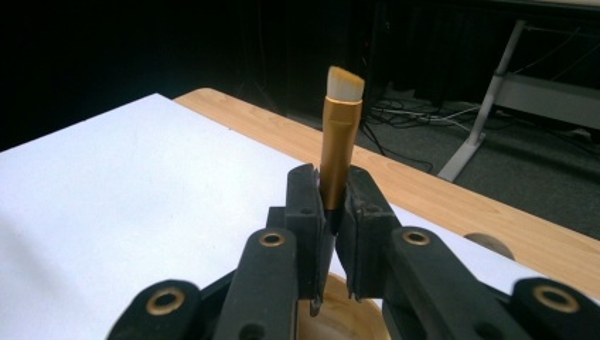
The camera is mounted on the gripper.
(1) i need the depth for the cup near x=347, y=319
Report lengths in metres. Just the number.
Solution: 0.187
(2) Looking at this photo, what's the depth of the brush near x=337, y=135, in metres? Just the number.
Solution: 0.084
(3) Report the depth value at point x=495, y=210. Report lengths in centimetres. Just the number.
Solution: 34.8
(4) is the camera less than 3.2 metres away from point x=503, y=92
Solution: yep
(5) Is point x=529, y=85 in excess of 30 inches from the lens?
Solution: yep
